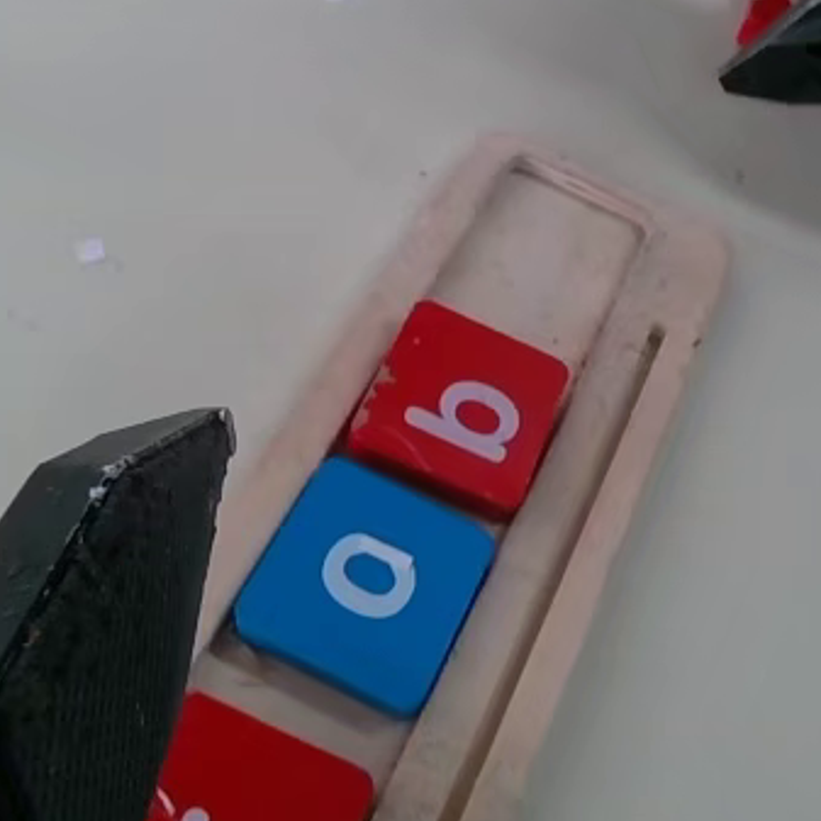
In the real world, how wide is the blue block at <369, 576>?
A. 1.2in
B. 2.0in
A.
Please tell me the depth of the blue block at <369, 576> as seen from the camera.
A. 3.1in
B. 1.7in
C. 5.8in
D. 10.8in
C.
